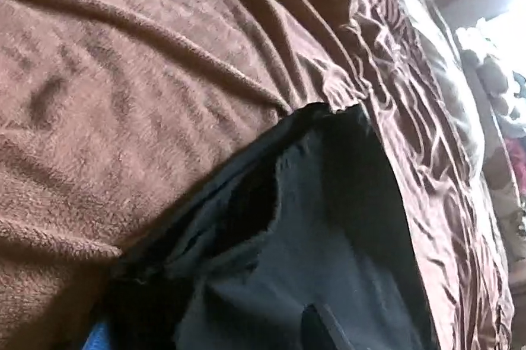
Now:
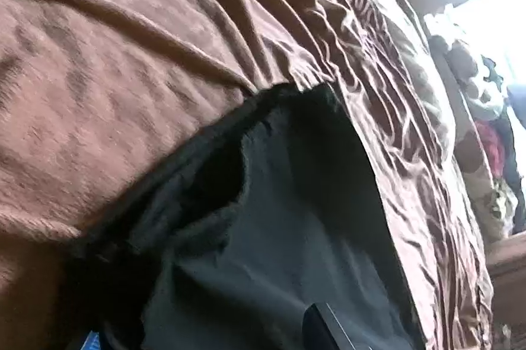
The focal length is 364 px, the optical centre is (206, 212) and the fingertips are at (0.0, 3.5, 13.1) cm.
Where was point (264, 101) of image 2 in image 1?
[298, 122]
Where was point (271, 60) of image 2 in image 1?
[306, 78]
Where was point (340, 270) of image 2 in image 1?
[363, 289]
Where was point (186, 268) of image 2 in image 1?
[217, 289]
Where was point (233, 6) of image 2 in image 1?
[270, 24]
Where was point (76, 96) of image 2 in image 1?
[119, 116]
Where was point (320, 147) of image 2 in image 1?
[350, 168]
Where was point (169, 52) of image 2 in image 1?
[208, 72]
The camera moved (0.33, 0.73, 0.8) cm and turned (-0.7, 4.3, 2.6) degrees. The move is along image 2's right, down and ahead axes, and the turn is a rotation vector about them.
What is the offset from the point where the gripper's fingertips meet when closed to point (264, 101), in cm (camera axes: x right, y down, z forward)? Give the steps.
Match in image 1: (298, 122)
Lens distortion: too large to triangulate
Depth ≈ 22.8 cm
Right of the camera ≈ 3.8 cm
Down from the camera ≈ -7.2 cm
From the fingertips = (right, down, depth) - fingertips = (3.8, -7.2, 22.8) - (0.0, 3.5, 13.1) = (3.8, -10.7, 9.7) cm
Would the fingertips close on that exact spot? no
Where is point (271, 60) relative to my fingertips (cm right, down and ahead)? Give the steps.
Match in image 1: (306, 78)
Lens distortion: too large to triangulate
Depth ≈ 29.0 cm
Right of the camera ≈ 5.6 cm
Down from the camera ≈ -13.1 cm
From the fingertips = (right, down, depth) - fingertips = (5.6, -13.1, 29.0) - (0.0, 3.5, 13.1) = (5.6, -16.6, 15.9) cm
Would the fingertips close on that exact spot? no
